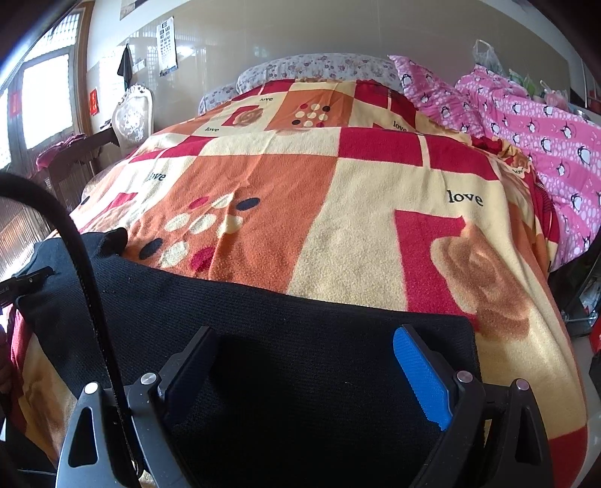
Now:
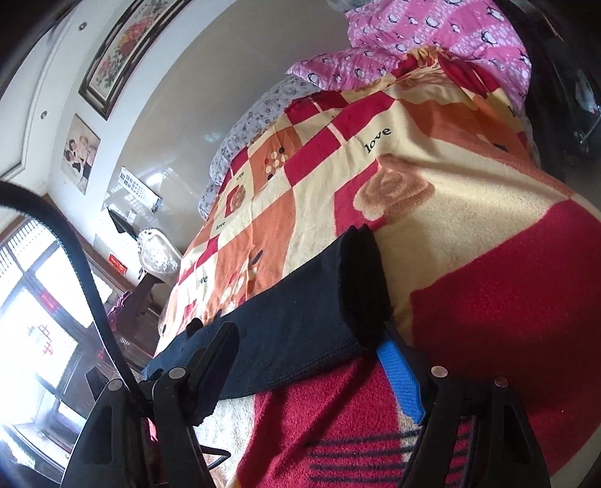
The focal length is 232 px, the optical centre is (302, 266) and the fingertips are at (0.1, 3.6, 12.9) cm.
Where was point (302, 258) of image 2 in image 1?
[338, 276]
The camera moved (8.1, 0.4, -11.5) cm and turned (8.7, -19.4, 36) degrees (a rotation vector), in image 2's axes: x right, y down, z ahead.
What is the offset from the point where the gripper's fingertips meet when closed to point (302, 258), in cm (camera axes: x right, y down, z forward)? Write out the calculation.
In image 1: (338, 276)
Lens distortion: small
Corrected for the turn = (338, 276) rotated by (-8.7, 19.4, -36) degrees = (432, 260)
Parallax in x = 432 - 302 = 130 px
Pixels from centre = 432 - 302 = 130 px
Depth = (focal length * move right - pixels from centre * move ahead) / parallax = (232 * 8.1 - 130 * (-11.5)) / 130 = (1879.2 - (-1495)) / 130 = 3374.2 / 130 = 26.0 cm
Right of the camera = (x - centre x) * depth / focal length = (302 - 302) * 26.0 / 232 = 0.0 cm
Down from the camera = (y - centre y) * depth / focal length = (258 - 266) * 26.0 / 232 = -0.9 cm
From the fingertips = (right, down, depth) - fingertips = (0.0, -0.9, 26.0) - (0.1, 3.6, 12.9) = (-0.1, -4.5, 13.1) cm
Between the fingers? no
